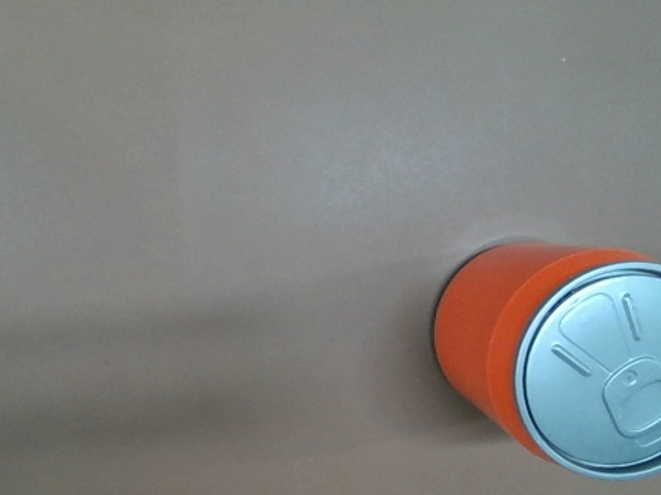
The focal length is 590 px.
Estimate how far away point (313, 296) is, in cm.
62.0
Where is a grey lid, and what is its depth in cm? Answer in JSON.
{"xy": [628, 356], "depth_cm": 42.9}
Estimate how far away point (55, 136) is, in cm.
58.9
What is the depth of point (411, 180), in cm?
59.8
